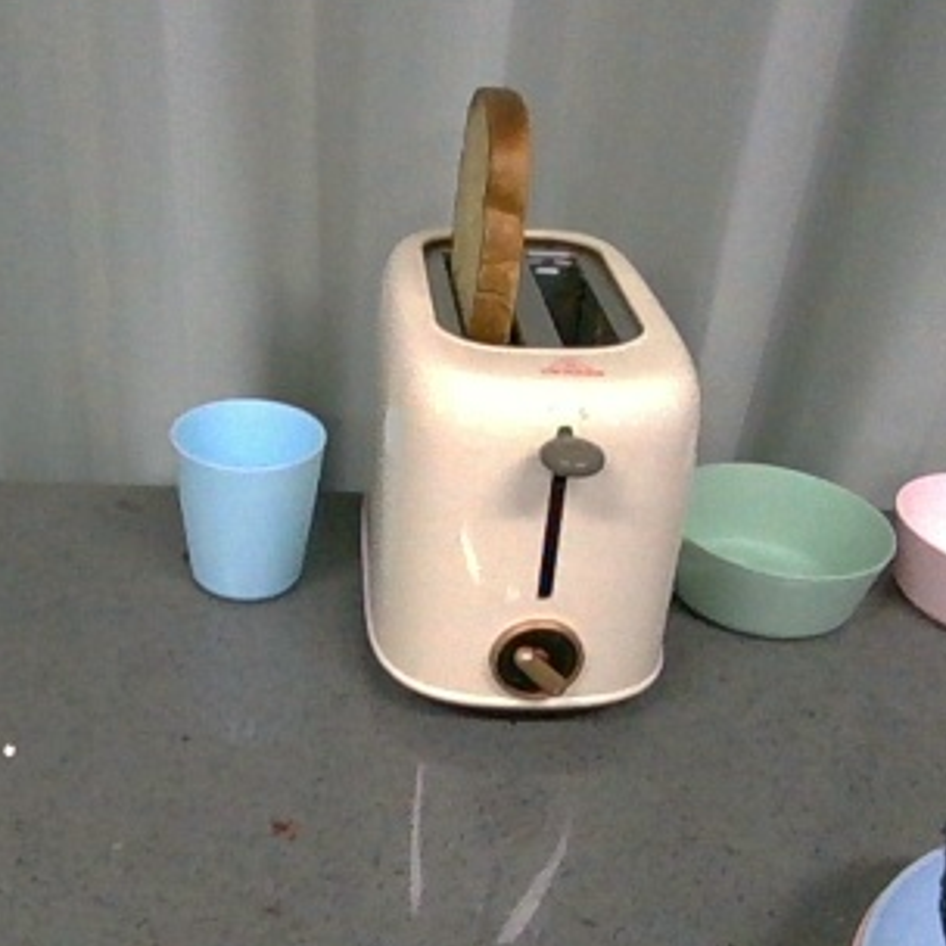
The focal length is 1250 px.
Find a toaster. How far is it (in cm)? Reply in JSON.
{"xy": [527, 496], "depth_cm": 48.9}
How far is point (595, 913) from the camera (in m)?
0.465
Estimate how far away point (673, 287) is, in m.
0.694
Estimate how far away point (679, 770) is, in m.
0.539
